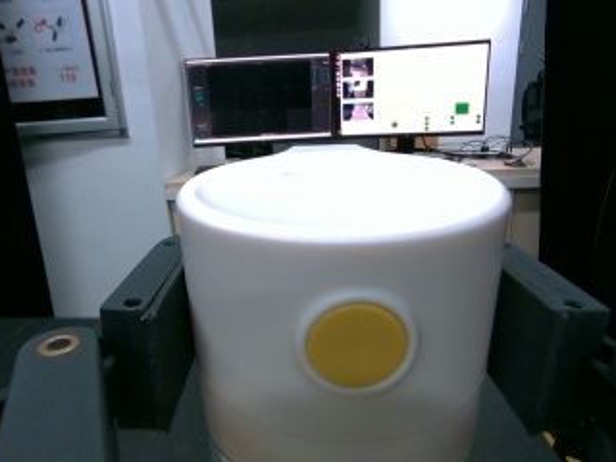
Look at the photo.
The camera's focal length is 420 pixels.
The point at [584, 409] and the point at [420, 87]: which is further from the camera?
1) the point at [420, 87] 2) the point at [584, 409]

1

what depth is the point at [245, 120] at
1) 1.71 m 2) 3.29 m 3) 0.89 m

1

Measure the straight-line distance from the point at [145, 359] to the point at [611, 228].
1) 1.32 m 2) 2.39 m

1

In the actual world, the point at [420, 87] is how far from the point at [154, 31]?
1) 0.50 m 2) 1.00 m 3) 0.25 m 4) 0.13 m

2

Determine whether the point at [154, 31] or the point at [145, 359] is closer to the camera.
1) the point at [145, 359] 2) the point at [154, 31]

1

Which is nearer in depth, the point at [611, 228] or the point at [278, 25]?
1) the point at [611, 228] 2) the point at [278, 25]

1

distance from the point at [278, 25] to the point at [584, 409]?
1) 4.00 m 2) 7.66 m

1

